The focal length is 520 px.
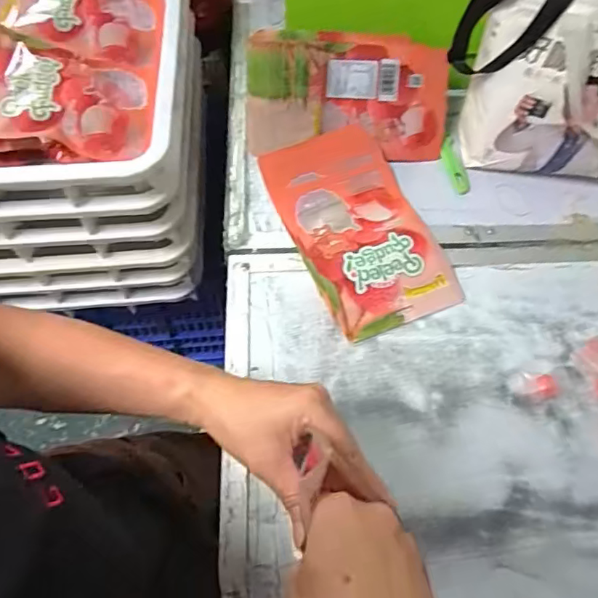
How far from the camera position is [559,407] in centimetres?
58.1

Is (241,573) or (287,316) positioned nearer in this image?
(241,573)

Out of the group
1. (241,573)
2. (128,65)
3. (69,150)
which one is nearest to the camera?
(241,573)

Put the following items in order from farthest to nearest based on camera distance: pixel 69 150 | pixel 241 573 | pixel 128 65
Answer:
pixel 128 65 > pixel 69 150 > pixel 241 573

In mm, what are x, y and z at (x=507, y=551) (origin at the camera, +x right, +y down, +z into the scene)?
(188, 219, 524)

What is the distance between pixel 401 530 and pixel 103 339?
25.7cm

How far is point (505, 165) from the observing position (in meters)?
0.681

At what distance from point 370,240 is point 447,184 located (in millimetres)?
158

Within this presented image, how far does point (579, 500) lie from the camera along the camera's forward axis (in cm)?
54.3

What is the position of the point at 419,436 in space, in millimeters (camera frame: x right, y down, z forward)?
(123, 132, 567)

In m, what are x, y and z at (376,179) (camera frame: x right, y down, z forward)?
(0.105, -0.166, 0.689)

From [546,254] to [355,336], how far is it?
0.275 meters

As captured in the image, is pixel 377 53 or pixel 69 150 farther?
pixel 377 53

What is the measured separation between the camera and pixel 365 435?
0.564 m

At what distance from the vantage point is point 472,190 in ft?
2.316

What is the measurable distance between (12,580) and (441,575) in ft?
1.352

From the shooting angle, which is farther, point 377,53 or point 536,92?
point 377,53

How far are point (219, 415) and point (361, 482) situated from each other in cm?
11.0

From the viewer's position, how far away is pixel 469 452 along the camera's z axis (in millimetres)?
558

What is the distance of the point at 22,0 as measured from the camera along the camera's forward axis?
59.1 cm

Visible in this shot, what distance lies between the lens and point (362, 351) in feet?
1.979

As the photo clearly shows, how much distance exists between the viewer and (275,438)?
1.286ft

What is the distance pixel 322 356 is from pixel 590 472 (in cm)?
28.2
